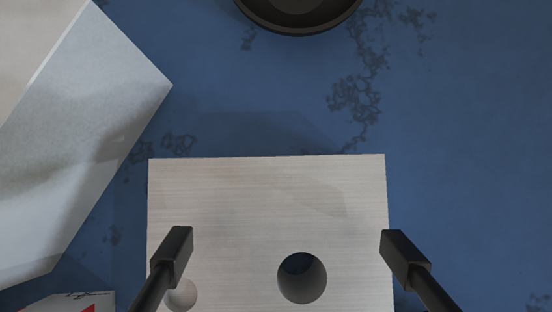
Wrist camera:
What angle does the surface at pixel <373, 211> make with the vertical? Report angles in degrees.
Approximately 90 deg.
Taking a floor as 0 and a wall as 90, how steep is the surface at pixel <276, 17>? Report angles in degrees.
Approximately 28 deg.
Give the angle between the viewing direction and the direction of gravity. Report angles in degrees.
Approximately 6 deg.
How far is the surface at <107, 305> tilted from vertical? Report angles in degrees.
Approximately 0 deg.
